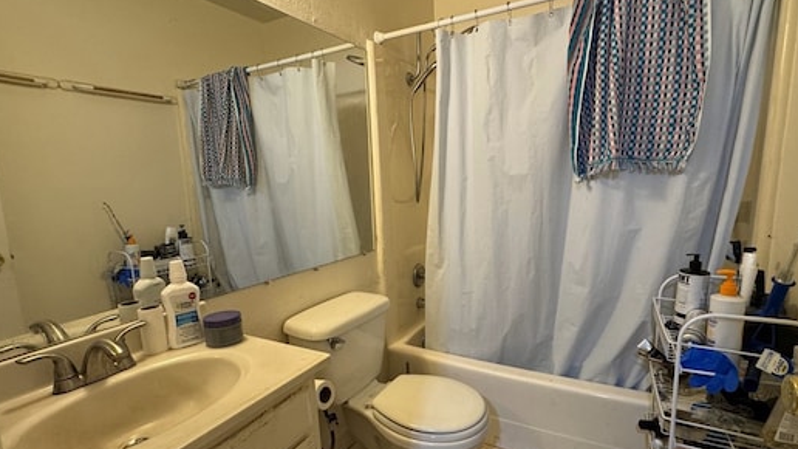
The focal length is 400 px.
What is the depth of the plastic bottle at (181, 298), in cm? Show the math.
Edges: (178, 258), (184, 348)
Real size ≈ 22.8 cm
Size in pixels = √((184 − 178)² + (348 − 258)²) = 90 px
Distance = focal length × real size ÷ size in pixels = 400 × 22.8 ÷ 90 = 101.3 cm
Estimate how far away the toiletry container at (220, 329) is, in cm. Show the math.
Edges: (203, 329), (243, 329)
Real size ≈ 10.3 cm
Size in pixels = 243 − 203 = 40 px
Distance = focal length × real size ÷ size in pixels = 400 × 10.3 ÷ 40 = 103.0 cm
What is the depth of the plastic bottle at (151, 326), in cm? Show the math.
Edges: (149, 305), (156, 355)
Real size ≈ 12.1 cm
Size in pixels = √((156 − 149)² + (355 − 305)²) = 50 px
Distance = focal length × real size ÷ size in pixels = 400 × 12.1 ÷ 50 = 96.8 cm
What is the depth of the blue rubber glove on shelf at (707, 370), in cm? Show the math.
Edges: (681, 367), (737, 367)
Real size ≈ 13.5 cm
Size in pixels = 737 − 681 = 56 px
Distance = focal length × real size ÷ size in pixels = 400 × 13.5 ÷ 56 = 96.4 cm
